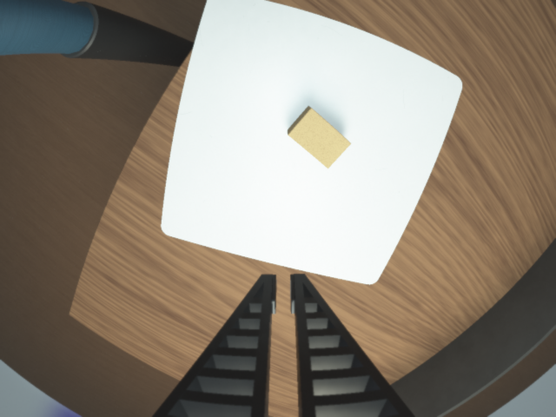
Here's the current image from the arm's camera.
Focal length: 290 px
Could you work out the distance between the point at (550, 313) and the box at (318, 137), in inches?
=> 23.6 in
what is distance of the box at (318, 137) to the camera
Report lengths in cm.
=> 34.4 cm
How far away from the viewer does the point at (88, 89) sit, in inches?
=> 40.4 in
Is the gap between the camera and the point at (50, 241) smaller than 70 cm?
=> no
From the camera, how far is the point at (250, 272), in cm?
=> 47.7 cm
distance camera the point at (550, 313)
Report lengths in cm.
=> 38.1 cm
